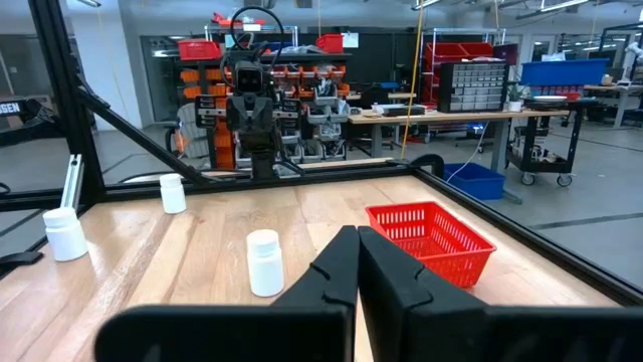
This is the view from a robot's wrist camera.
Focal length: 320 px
Given the location of the bottle at (262, 240), what camera-frame translation (left/right, up/down, forward/back) would bring the white cap at (58, 217) to it?
[1] right by 0.304 metres, down by 0.017 metres, back by 0.085 metres [2] left by 0.304 metres, down by 0.017 metres, back by 0.085 metres
[1]
To put the basket at (423, 229) where the bottle is, should it go right or left in the photo?
[1] left [2] right
[1]
Is the bottle over 0.08 metres across?
[1] No [2] Yes
[1]
